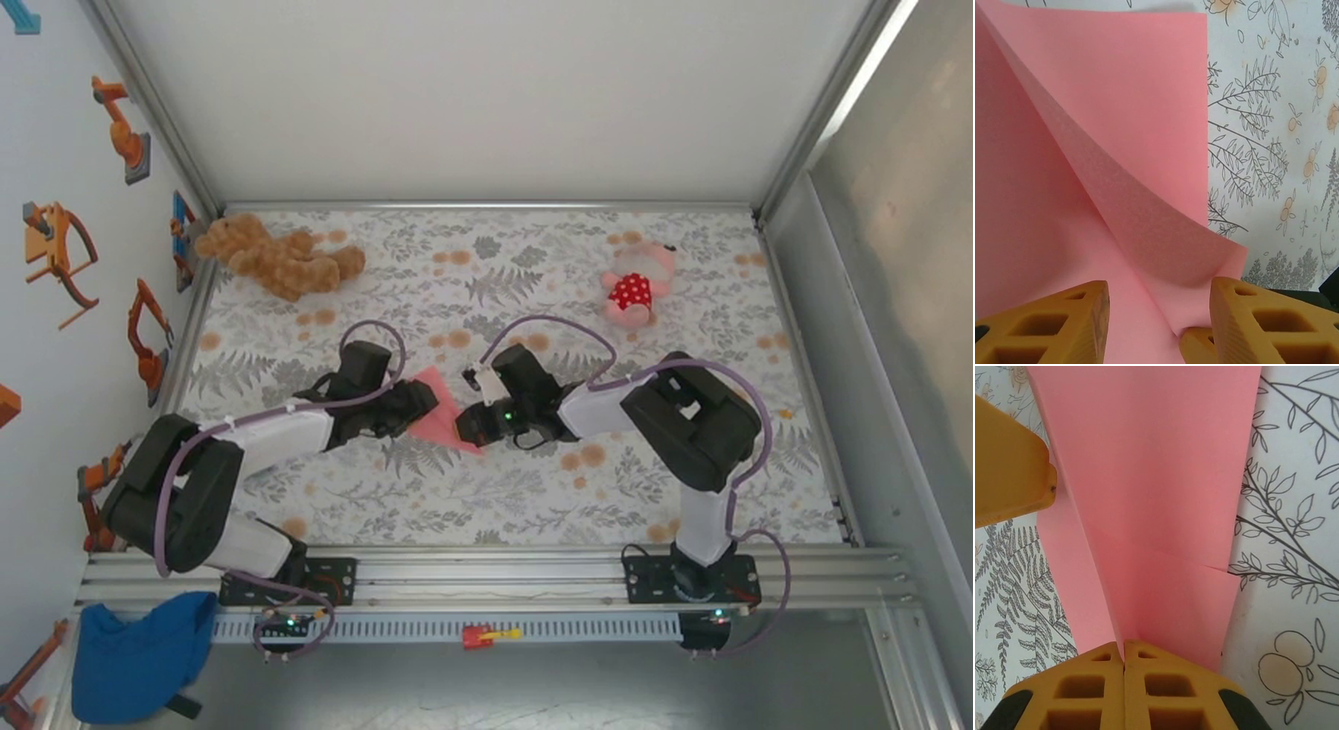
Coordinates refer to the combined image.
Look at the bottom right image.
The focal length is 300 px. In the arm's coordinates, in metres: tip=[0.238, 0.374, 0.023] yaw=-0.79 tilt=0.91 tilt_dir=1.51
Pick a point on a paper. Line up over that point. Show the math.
Paper: at (1160, 487)
Spot straight below the gripper: (1141, 652)
Gap right in the image ≈ 0.012 m
Gap up in the image ≈ 0.054 m
Image right, in the arm's axes = (cos(yaw), sin(yaw)) = (cos(-0.79), sin(-0.79)) = (0.704, -0.710)
Image up, in the arm's axes = (-sin(yaw), cos(yaw)) = (0.710, 0.704)
Move = gap right × image right + gap up × image up = 0.012 × (0.704, -0.710) + 0.054 × (0.710, 0.704) = (0.047, 0.029) m
Target = tip + move = (0.238, 0.374) + (0.047, 0.029) = (0.285, 0.403) m
Distance to move = √(0.047² + 0.029²) = 0.055 m
Lined up to begin with (within 0.02 m)? 0.055 ≥ 0.02, so no
